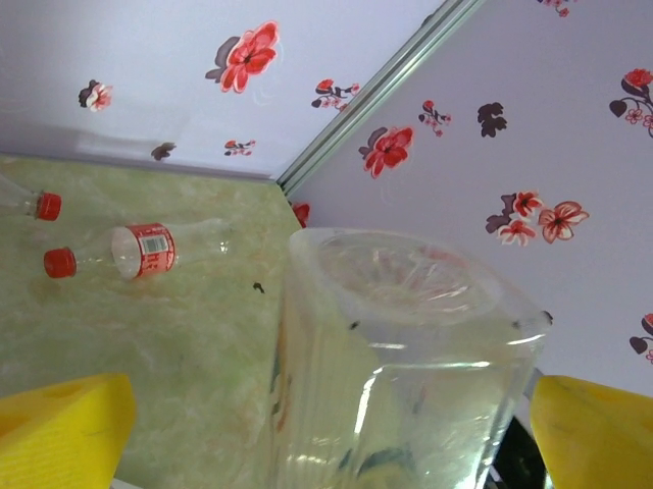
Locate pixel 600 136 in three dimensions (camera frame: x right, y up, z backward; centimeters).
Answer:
(40.1, 15.8, -58.0)

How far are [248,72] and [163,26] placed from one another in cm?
14.4

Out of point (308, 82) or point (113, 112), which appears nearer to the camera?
point (113, 112)

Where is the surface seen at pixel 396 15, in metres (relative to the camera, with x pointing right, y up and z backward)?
(0.112, 0.366, -0.636)

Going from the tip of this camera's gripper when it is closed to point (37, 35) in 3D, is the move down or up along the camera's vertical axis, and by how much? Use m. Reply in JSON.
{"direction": "up", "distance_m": 0.240}

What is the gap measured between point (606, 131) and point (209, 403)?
65.5 centimetres

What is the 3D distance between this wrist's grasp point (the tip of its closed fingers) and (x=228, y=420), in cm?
43.0

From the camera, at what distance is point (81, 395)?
0.253 feet

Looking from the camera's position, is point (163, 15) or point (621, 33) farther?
point (621, 33)

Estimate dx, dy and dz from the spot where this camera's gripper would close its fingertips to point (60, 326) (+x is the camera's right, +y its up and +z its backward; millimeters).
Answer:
(-271, -54, -308)

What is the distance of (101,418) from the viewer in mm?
82

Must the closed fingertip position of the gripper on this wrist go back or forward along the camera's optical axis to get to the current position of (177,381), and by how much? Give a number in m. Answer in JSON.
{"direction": "forward", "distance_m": 0.359}

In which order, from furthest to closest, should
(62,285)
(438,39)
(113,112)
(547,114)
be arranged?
(438,39) → (547,114) → (113,112) → (62,285)

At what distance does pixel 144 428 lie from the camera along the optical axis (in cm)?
40.2

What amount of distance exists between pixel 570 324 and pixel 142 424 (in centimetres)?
60.7

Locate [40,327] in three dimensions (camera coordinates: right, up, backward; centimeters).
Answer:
(-28.2, -8.2, -39.1)

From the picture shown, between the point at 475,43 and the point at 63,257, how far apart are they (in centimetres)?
67.9

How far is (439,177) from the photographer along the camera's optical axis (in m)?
0.721

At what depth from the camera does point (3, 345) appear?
0.362 m

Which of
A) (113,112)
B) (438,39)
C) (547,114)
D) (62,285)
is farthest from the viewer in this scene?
(438,39)

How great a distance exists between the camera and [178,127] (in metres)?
0.604

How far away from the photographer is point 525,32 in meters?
0.625

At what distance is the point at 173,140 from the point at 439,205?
0.462m

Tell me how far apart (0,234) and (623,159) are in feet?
2.587

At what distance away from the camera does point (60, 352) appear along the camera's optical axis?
1.278 ft

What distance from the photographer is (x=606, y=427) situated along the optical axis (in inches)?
2.74
